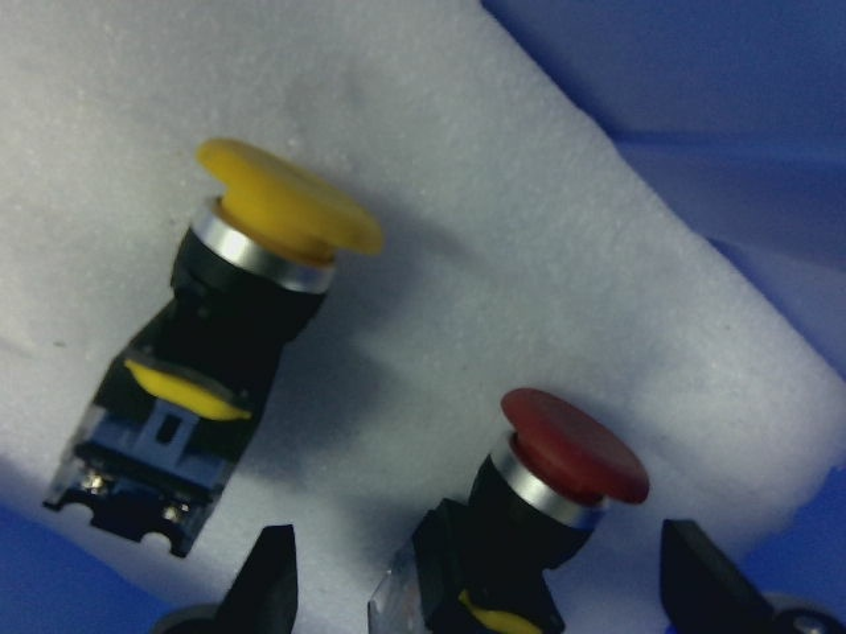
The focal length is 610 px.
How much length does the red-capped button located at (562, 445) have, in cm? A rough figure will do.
4 centimeters.
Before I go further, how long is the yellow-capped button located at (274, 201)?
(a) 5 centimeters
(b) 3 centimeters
(b) 3 centimeters
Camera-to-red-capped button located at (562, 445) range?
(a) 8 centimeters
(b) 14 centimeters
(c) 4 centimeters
(b) 14 centimeters
